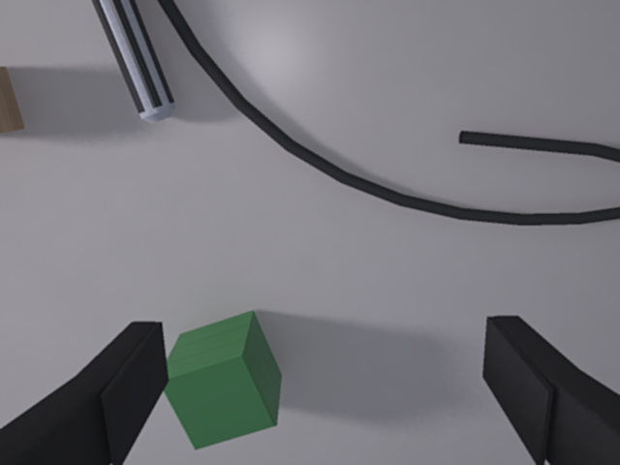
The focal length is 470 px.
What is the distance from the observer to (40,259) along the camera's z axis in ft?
0.735

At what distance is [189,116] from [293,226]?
6.6cm

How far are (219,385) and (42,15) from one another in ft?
0.552

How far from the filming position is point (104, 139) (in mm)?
207

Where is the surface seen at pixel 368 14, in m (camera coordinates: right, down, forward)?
(0.024, -0.088, 0.191)

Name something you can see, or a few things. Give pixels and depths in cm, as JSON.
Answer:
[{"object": "block", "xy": [224, 381], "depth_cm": 19.9}]

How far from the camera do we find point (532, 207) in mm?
216

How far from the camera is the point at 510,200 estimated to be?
0.215 metres

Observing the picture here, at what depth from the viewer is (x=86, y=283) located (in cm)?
22.8

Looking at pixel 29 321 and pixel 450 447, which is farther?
pixel 450 447

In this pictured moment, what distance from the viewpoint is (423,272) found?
22.6 centimetres

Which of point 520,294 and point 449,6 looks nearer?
point 449,6

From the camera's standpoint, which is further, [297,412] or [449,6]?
[297,412]

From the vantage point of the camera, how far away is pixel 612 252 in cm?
22.3

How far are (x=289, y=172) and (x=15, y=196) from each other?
0.125 metres

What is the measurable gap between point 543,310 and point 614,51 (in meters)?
0.120

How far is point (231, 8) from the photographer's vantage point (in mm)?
191

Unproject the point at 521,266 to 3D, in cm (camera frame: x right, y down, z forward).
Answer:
(10.1, 1.6, 22.5)
